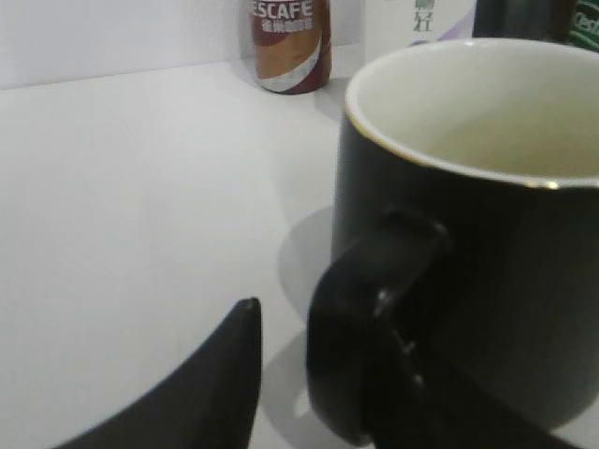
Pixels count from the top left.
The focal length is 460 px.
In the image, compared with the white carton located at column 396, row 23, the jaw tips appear lower.
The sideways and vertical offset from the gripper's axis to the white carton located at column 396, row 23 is 1.8 in right and 3.1 in up.
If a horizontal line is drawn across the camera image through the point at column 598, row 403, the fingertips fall above it.
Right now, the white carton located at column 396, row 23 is 6.9 in from the gripper tips.
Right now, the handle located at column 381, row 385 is 1.2 in from the gripper tips.
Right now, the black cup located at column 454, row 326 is 1.5 in from the gripper tips.
